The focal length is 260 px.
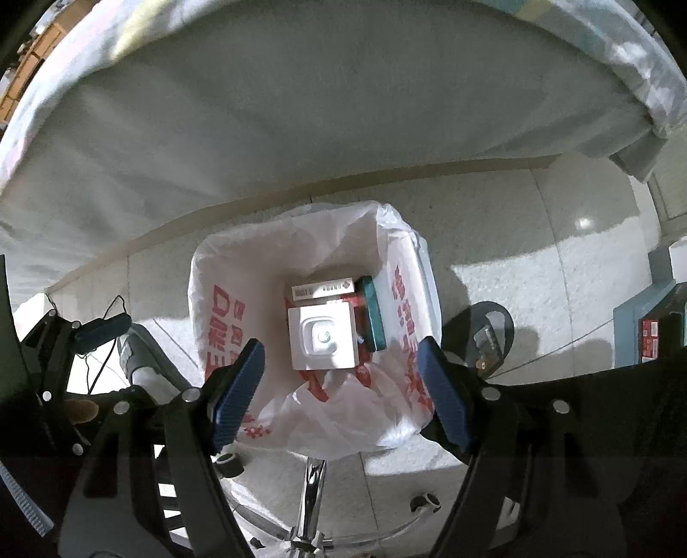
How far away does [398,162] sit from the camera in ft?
0.86

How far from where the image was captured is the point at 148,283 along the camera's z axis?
19.23 inches

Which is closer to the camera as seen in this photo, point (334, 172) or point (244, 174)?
point (244, 174)

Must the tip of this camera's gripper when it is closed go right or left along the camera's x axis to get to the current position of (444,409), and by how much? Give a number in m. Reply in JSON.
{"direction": "right", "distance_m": 0.035}

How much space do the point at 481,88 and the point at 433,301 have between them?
0.18m

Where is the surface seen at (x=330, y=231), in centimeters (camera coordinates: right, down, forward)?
(-1.3, -4.2, 24.9)

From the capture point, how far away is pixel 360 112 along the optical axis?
172 mm

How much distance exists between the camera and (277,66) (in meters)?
0.11

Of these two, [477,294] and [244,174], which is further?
[477,294]

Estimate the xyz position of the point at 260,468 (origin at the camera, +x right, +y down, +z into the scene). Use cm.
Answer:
(-17.4, 39.9, 42.2)

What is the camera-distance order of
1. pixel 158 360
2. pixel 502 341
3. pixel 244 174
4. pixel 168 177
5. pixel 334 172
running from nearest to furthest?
pixel 168 177 → pixel 244 174 → pixel 334 172 → pixel 502 341 → pixel 158 360

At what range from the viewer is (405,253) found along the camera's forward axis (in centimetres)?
23.4

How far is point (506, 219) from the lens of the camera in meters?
0.44

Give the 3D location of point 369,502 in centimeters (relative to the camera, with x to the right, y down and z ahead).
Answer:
(5.3, 47.4, 40.0)

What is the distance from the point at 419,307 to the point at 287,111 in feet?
0.62

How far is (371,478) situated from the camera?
0.41m

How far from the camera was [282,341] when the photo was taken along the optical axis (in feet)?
1.28

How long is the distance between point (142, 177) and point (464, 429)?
0.903 feet

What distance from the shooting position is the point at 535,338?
1.352ft

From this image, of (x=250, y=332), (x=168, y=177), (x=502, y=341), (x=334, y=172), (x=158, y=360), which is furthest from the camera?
(x=158, y=360)

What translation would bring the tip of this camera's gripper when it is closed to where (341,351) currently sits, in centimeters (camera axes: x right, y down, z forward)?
(-0.5, 7.2, 24.0)

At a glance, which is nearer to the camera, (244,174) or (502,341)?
(244,174)

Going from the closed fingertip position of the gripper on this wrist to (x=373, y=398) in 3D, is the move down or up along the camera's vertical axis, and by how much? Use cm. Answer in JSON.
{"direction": "down", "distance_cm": 9.1}

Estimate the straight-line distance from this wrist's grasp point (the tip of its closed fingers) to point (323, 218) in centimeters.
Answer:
14.0

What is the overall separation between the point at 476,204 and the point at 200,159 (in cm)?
46.2

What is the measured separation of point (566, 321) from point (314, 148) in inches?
22.67

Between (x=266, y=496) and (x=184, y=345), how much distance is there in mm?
381
